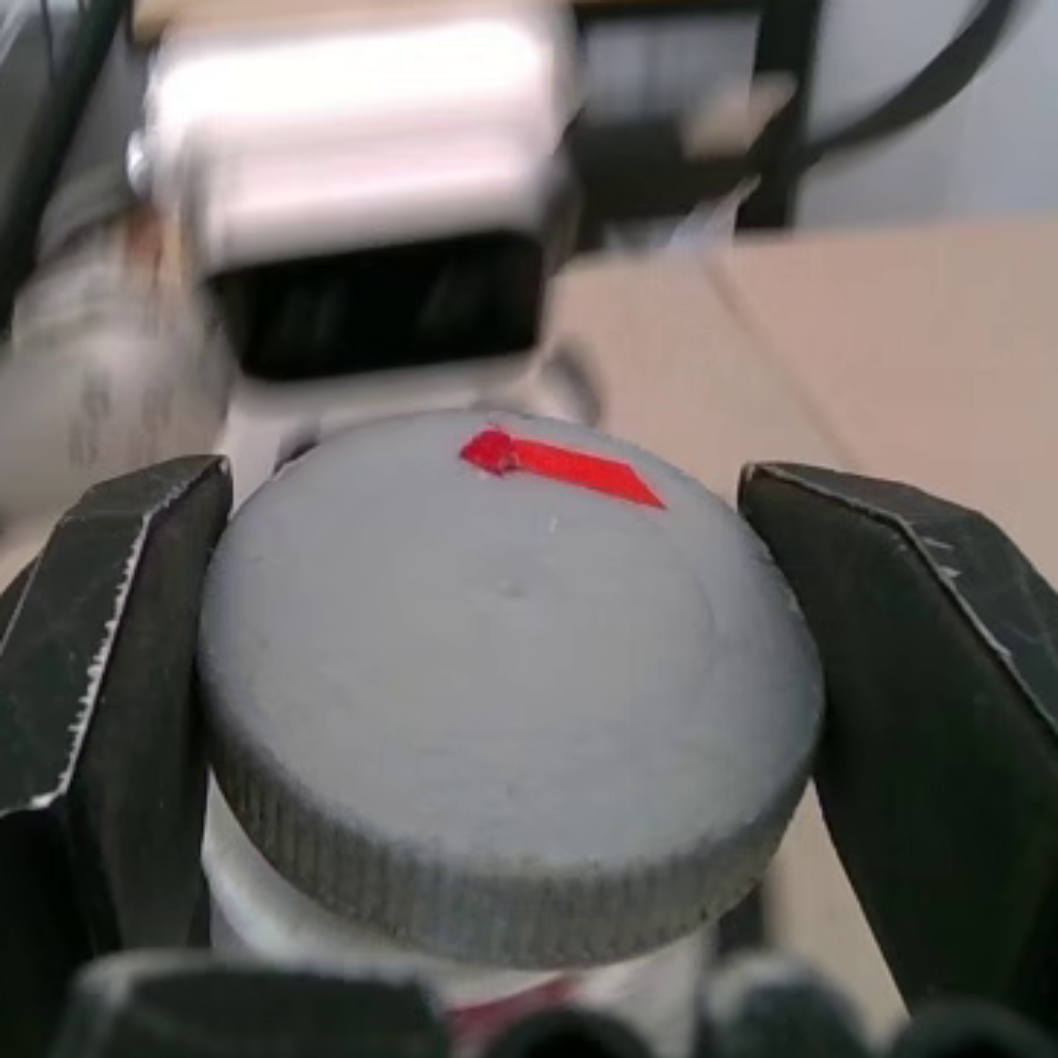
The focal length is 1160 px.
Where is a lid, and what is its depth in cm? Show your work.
Position in the image: (496, 668)
Opposite edges: (200, 637), (802, 787)
Size in pixels = √((802 − 200)² + (787 − 637)²) = 620 px
Actual size ≈ 4.4 cm
Depth = focal length × actual size / size in pixels = 1160 × 4.4 / 620 = 8.2 cm
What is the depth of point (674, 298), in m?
0.646
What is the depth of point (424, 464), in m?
0.104
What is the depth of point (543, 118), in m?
0.133
